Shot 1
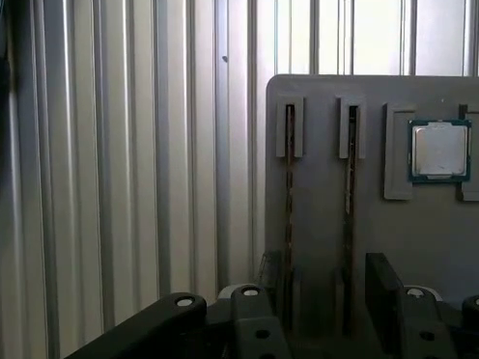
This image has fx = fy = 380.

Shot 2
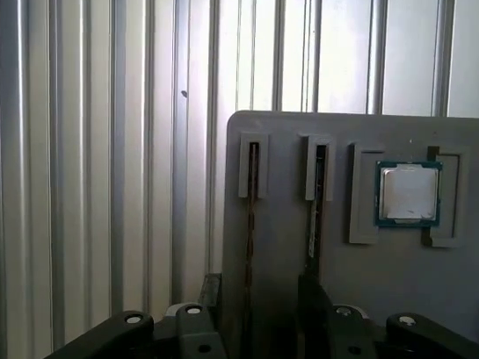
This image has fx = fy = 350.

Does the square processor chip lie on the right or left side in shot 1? right
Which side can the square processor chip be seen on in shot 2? right
